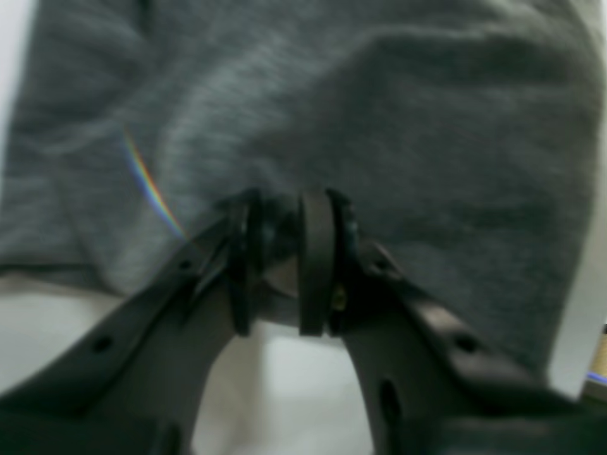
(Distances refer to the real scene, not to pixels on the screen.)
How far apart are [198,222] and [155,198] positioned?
17 mm

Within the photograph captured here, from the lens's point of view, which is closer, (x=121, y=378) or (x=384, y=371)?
(x=121, y=378)

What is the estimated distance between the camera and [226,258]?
0.282 ft

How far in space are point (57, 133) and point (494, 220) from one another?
0.165 metres

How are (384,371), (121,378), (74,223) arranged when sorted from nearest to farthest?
(121,378)
(384,371)
(74,223)

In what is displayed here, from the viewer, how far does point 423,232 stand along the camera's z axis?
0.443 ft

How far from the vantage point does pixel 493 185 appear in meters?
0.141

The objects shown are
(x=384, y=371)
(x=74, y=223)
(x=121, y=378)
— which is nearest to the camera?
(x=121, y=378)

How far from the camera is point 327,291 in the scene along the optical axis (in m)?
0.091

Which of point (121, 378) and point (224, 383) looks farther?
point (224, 383)

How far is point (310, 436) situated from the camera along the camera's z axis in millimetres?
145

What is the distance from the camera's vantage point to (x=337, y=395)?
0.148 metres

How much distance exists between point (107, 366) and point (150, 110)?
9.2cm

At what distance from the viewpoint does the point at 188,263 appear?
0.083 m

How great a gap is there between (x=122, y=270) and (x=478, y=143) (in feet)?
0.468

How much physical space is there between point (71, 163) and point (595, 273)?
0.793 ft

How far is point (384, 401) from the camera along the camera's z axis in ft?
0.257

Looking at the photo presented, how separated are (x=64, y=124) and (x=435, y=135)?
5.38 inches

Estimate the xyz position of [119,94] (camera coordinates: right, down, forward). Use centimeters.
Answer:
(-6.4, -4.7, 11.8)

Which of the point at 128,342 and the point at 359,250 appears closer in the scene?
the point at 128,342

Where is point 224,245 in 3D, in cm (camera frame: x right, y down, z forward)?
(-2.1, 0.5, 9.0)

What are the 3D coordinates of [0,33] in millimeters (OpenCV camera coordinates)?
(-121, -78, 131)

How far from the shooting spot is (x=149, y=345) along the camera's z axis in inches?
2.39
